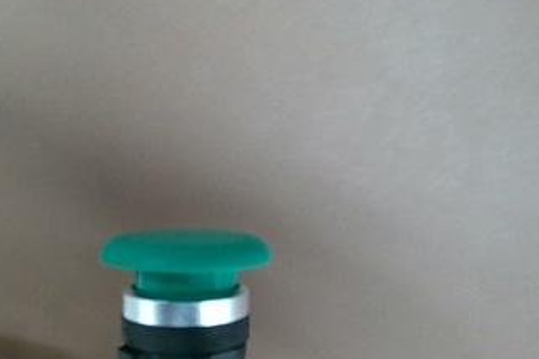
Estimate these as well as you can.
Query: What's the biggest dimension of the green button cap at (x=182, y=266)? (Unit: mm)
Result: Estimated 34 mm.
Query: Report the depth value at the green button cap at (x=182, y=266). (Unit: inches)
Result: That's 5.3 in.
